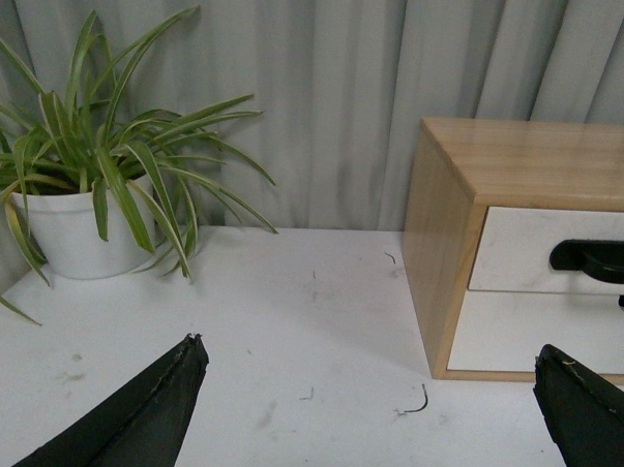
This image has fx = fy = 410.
> left/right distance from the fingertips to the drawer at x=518, y=243
Roughly is fine. Tell me briefly.
Looks like 6 in to the right.
> Work out how far left or right the potted spider plant at x=94, y=186 is from the claw. Roughly is fine. Tell me briefly.
Approximately 10 in to the left.
> By how much should the gripper move forward to bring its tips level with the potted spider plant at x=94, y=186? Roughly is fine. Tell me briefly.
Around 14 in forward.
> By how much should the gripper move forward to bring its tips level with the drawer at x=518, y=243? Roughly is fine. Tell me briefly.
About 9 in, forward only.
